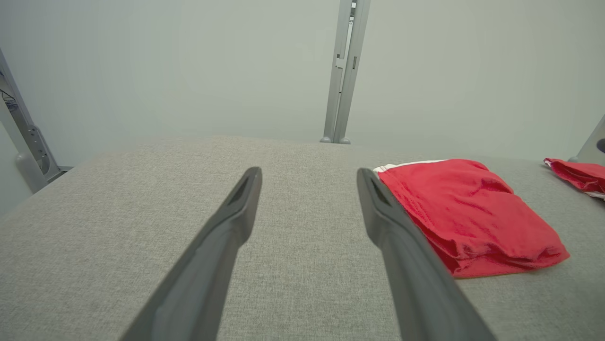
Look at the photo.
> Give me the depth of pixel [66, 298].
About 7 in.
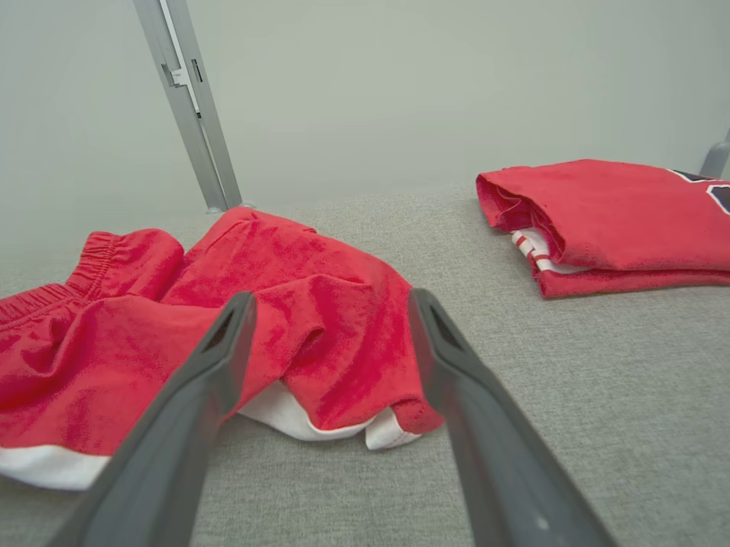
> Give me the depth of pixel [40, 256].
About 14 in.
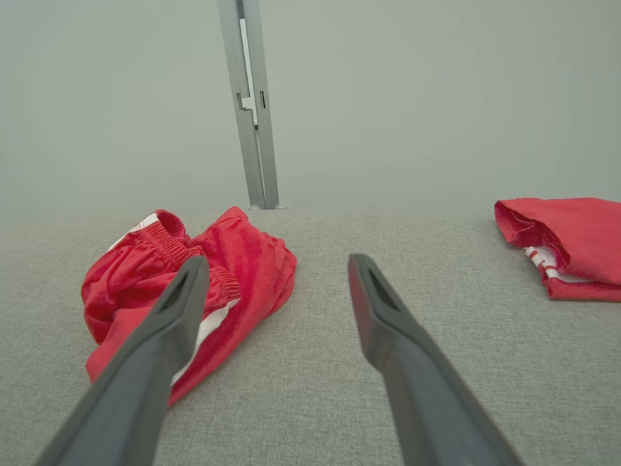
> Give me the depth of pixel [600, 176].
About 30 in.
